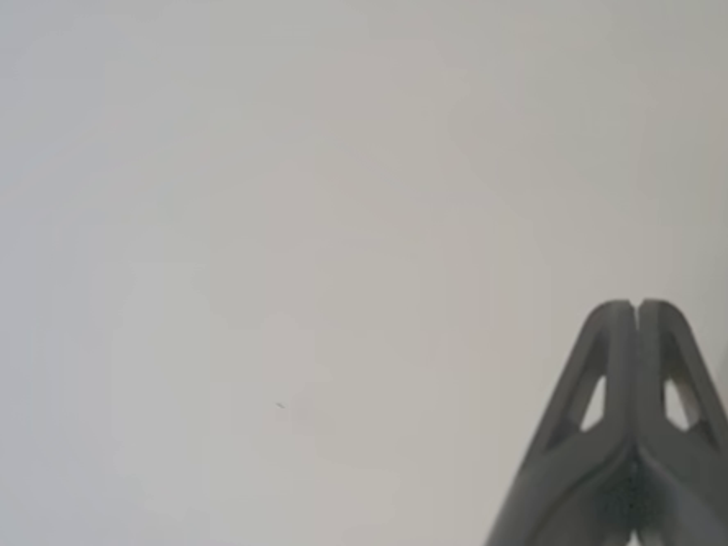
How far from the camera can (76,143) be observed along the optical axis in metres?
0.623

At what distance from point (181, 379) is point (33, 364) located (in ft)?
0.369

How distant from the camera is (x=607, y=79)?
19.91 inches

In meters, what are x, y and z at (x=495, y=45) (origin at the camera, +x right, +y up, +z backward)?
(0.081, 0.146, -0.512)

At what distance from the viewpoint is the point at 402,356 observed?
0.652 meters

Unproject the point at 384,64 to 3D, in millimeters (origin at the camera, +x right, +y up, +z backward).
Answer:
(12, 134, -536)

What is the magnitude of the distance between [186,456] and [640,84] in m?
0.485

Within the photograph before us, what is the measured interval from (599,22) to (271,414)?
0.410 metres

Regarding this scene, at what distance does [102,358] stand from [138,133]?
0.654 ft

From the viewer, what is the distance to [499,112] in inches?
21.00

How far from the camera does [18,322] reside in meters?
0.714

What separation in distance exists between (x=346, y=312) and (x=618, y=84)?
0.268 m

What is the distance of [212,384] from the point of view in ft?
2.324

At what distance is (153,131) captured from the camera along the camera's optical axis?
60.2cm

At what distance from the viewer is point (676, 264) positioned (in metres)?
0.566

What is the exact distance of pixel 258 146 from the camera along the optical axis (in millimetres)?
588

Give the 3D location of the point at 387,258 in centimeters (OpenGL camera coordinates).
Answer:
(1.8, 1.0, -61.0)

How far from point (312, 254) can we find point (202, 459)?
0.228 metres
